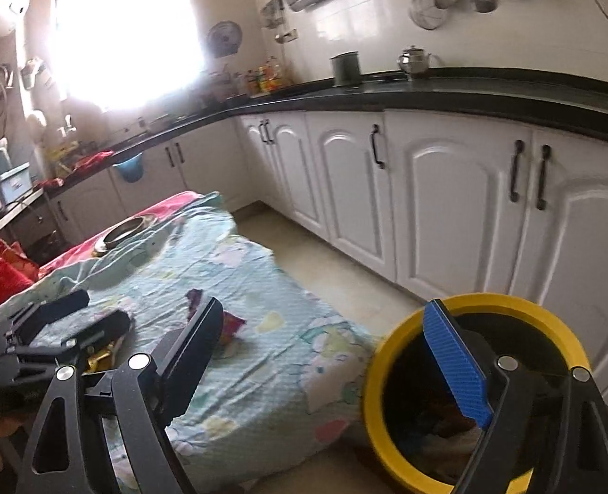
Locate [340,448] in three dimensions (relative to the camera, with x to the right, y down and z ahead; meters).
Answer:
(0.038, 0.242, 0.282)

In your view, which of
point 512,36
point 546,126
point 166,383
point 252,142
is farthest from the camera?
point 252,142

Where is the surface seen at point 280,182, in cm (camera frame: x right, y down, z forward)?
(-12.3, -33.4, 147.2)

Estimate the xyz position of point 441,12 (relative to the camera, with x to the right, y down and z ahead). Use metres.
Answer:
(0.527, -0.915, 0.754)

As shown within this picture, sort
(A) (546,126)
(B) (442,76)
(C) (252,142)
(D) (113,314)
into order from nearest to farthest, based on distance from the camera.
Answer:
(D) (113,314) → (A) (546,126) → (B) (442,76) → (C) (252,142)

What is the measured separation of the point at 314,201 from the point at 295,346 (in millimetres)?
1004

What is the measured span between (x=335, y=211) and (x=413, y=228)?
0.409m

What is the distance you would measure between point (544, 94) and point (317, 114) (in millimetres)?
727

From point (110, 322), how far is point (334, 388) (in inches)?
8.08

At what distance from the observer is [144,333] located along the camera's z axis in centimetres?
34.9

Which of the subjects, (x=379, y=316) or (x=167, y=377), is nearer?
(x=167, y=377)

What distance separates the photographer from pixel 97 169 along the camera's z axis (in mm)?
1296

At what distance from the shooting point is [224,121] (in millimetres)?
1602

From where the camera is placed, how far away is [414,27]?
2.999ft

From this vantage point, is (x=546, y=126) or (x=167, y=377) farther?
(x=546, y=126)

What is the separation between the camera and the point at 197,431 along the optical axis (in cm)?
22.1

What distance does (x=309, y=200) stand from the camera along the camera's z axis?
1283 millimetres

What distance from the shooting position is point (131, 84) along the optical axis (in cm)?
162.6

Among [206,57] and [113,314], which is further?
[206,57]

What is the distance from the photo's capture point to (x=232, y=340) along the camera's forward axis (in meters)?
0.320

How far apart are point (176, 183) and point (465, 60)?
5.319 ft

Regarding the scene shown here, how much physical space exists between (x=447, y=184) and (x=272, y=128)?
0.916 meters

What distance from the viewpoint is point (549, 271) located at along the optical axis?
44.3 cm
